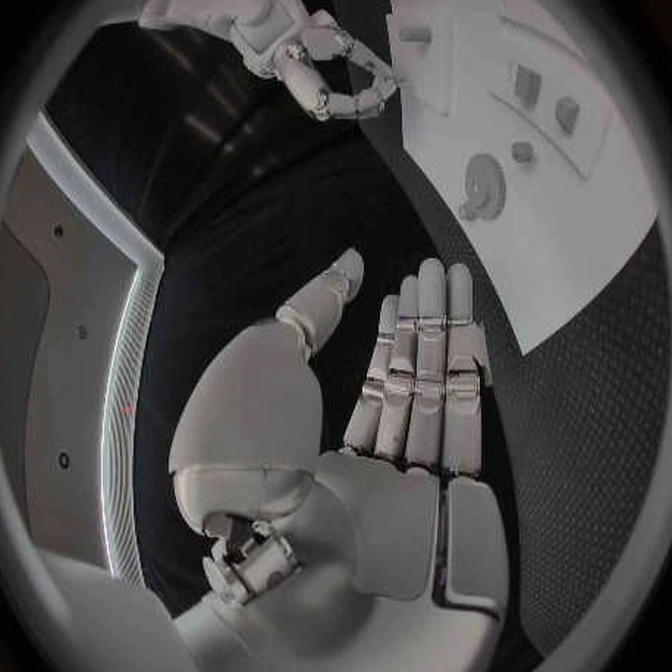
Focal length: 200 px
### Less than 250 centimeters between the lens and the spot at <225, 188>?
yep

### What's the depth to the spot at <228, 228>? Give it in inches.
51.7

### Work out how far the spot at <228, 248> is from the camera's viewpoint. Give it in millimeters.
1237

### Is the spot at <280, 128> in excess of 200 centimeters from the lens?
nope

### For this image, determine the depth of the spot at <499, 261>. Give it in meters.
0.178

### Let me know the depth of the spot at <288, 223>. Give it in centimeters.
108.4

